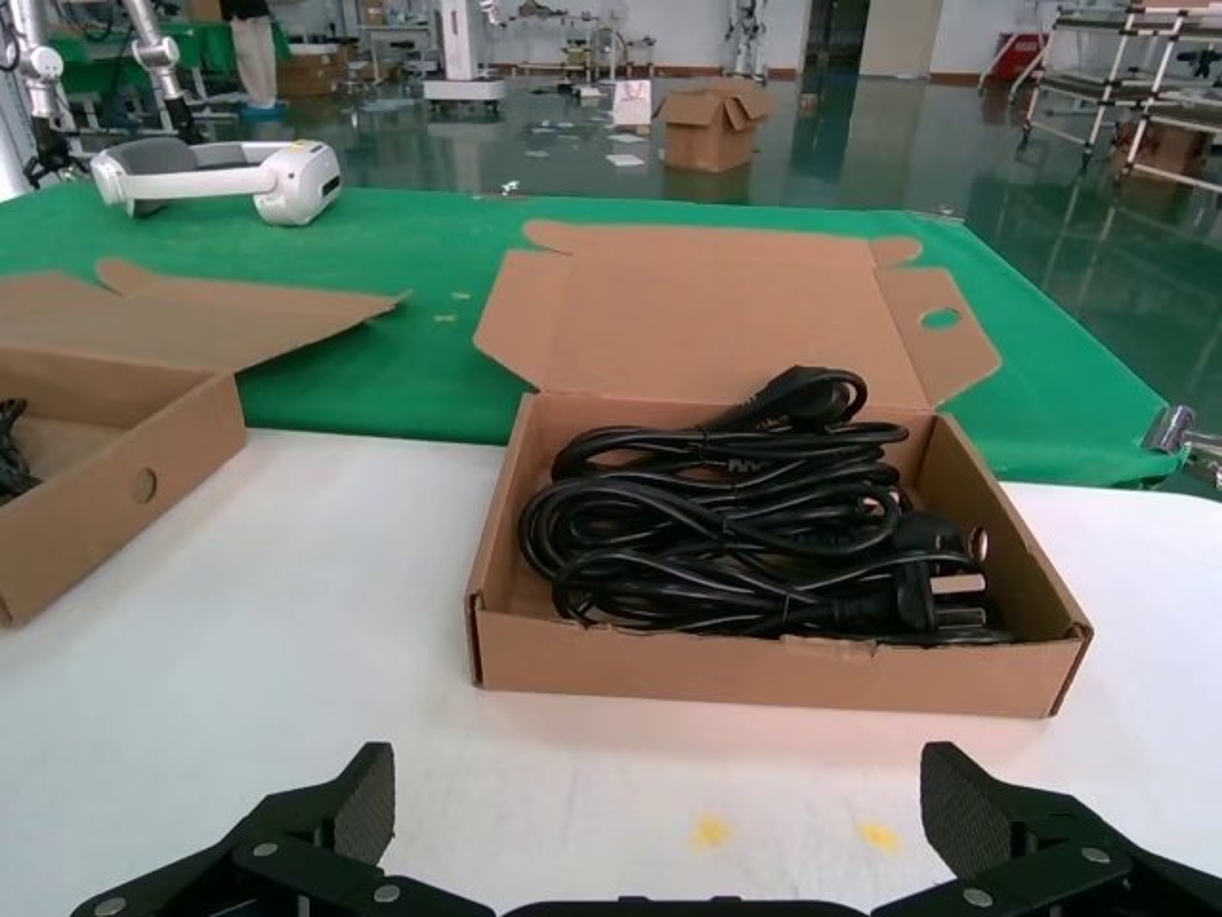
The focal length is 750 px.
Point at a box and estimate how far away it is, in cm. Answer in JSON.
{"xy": [711, 123], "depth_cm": 370.5}
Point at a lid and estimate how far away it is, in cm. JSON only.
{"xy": [673, 314], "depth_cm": 50.7}
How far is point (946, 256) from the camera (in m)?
0.779
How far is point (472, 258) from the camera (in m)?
0.754
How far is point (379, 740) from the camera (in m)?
0.296
